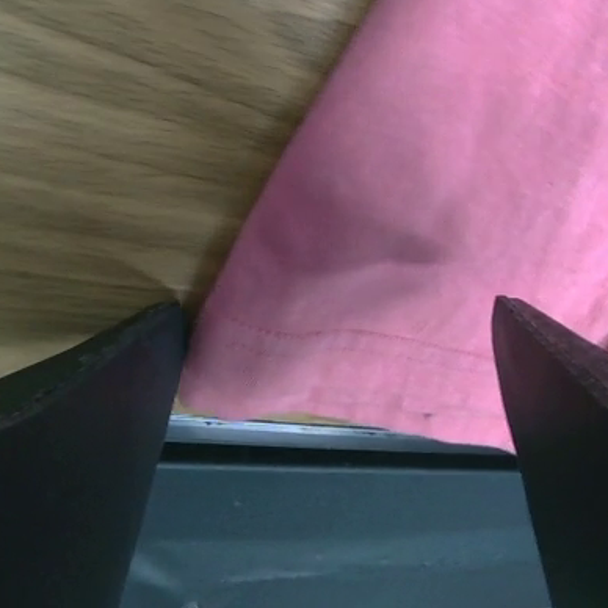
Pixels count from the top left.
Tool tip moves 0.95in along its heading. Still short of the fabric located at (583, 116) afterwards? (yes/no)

Yes.

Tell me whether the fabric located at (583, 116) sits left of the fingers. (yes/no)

No.

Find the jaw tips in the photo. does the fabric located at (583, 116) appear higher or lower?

Higher.

